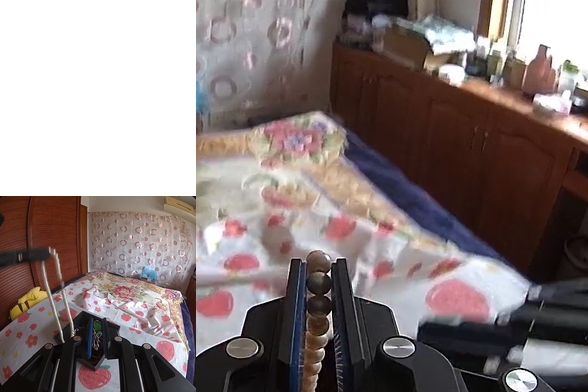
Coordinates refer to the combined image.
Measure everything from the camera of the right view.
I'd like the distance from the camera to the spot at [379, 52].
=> Approximately 199cm.
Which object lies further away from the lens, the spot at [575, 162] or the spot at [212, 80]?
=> The spot at [212, 80].
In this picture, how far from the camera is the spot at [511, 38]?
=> Approximately 195cm.
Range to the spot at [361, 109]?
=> Approximately 215cm.
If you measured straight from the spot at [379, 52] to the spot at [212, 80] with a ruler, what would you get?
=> Approximately 90cm.
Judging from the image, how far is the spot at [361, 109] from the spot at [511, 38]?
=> Approximately 93cm.
